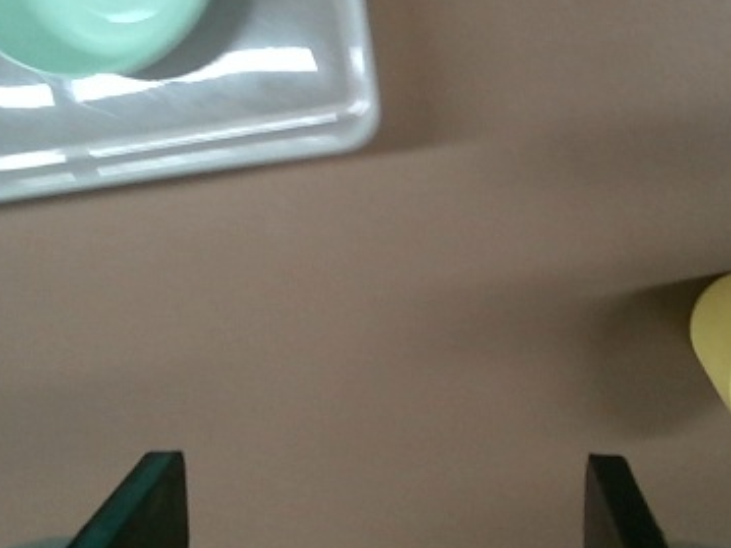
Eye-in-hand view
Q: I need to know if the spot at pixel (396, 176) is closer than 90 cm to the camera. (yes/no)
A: yes
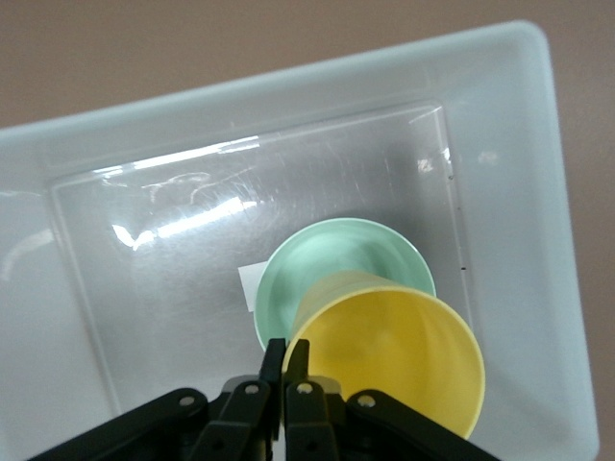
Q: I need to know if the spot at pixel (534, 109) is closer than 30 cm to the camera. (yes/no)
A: yes
